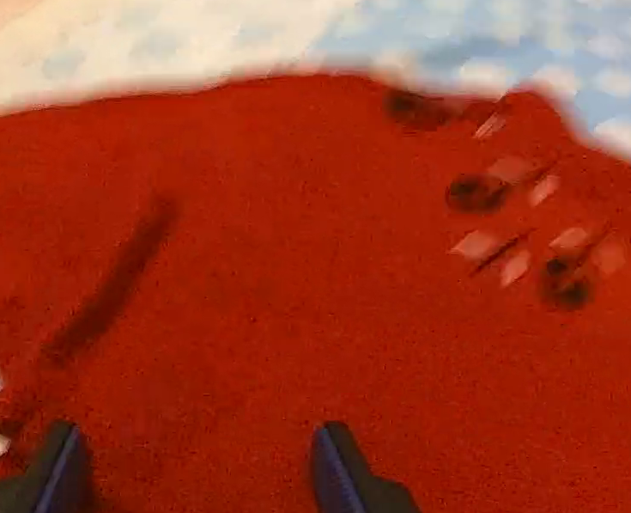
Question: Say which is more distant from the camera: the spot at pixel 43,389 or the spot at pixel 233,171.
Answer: spot at pixel 233,171

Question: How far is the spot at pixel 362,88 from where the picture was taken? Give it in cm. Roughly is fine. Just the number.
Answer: 23

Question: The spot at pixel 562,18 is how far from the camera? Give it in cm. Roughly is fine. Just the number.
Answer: 37

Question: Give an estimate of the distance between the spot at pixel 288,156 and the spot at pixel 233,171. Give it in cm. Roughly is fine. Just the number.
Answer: 2

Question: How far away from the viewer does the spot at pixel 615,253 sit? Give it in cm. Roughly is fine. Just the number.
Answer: 19

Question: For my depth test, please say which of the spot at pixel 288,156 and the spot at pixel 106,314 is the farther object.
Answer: spot at pixel 288,156

